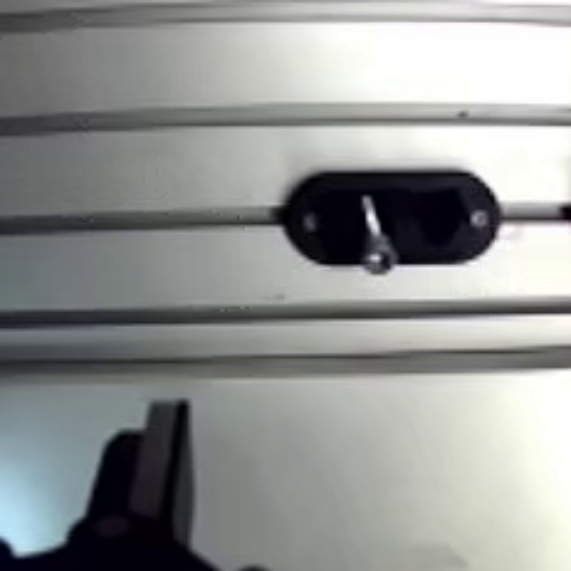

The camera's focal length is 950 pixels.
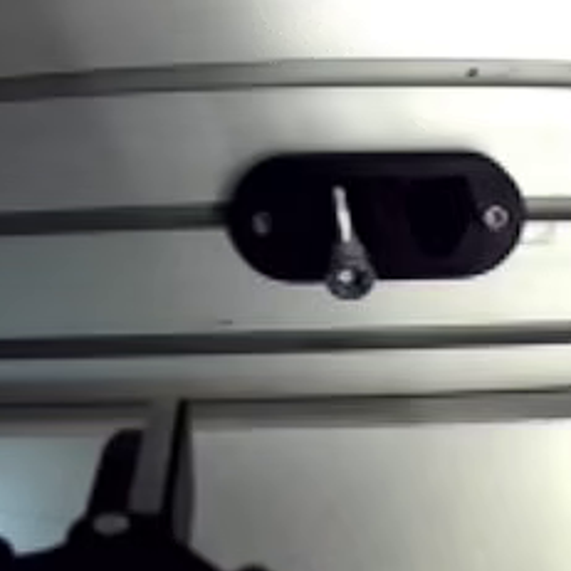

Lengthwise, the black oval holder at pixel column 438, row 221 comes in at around four inches.
